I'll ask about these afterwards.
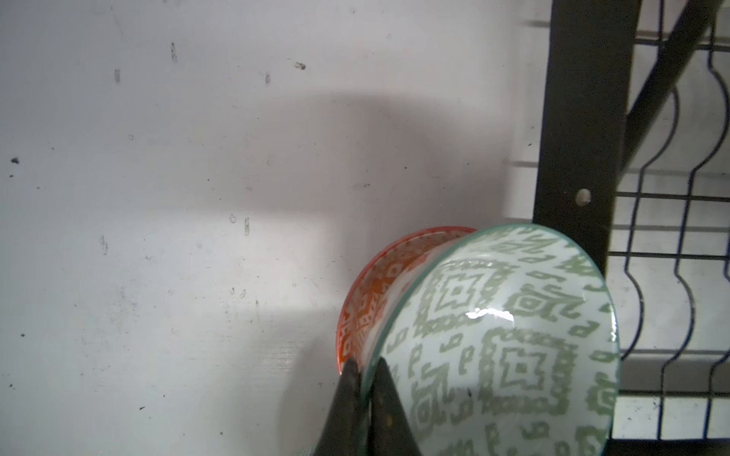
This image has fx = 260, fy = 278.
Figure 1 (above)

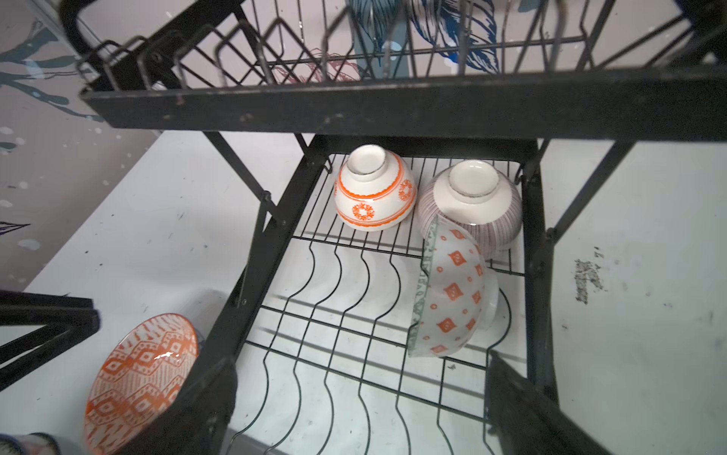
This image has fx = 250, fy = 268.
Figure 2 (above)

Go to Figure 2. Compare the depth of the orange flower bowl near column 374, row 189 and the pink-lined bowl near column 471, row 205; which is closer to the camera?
the pink-lined bowl
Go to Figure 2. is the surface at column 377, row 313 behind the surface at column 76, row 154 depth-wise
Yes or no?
no
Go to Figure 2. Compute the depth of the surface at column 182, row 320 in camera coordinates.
28.1 cm
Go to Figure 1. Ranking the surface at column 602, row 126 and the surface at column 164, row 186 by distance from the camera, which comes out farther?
the surface at column 164, row 186
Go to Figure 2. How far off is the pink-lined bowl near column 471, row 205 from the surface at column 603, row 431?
19.8 cm
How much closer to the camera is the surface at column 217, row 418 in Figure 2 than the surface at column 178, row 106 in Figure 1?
9.0 cm
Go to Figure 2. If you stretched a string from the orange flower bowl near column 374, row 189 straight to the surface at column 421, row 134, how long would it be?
20.2 cm
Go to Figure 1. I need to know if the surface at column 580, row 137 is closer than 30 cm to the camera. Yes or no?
yes
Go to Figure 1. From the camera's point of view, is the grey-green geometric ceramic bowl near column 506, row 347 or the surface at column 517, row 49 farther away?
the surface at column 517, row 49
